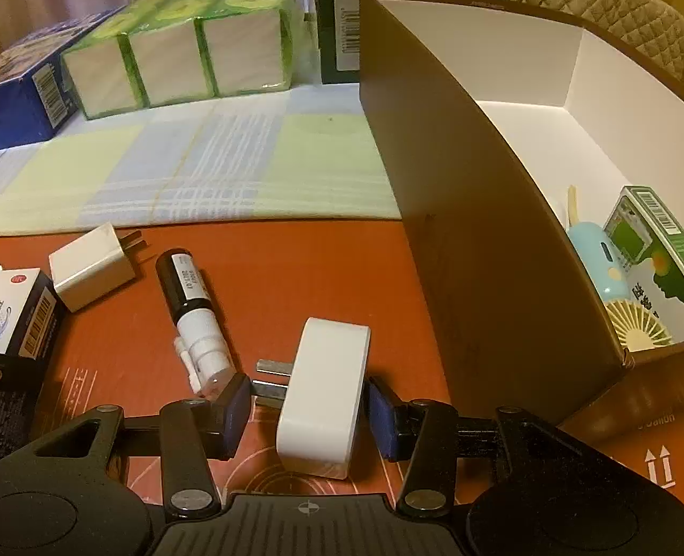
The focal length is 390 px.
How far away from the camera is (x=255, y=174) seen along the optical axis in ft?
0.945

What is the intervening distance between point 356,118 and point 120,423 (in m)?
0.327

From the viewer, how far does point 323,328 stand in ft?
0.451

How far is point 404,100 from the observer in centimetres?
21.2

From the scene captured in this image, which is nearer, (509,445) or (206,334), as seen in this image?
(509,445)

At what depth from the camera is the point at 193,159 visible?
1.000ft

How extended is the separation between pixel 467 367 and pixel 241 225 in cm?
17.2

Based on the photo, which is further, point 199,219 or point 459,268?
point 199,219

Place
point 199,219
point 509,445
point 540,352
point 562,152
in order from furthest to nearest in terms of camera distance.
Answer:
point 562,152, point 199,219, point 540,352, point 509,445

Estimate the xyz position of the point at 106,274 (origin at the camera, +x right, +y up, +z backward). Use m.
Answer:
(-0.142, 0.003, -0.213)

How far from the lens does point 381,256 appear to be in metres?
0.243

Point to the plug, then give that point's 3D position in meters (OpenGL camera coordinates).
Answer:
[325, 395], at (-0.005, -0.037, -0.121)

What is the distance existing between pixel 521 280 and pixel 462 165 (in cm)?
5.6

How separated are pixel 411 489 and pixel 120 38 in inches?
17.24

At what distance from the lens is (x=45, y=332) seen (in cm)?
18.6

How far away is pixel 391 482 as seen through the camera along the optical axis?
0.518 ft

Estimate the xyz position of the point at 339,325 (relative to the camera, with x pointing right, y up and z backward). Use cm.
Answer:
(-0.1, -1.7, -14.0)

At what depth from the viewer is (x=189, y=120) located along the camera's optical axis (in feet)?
1.146
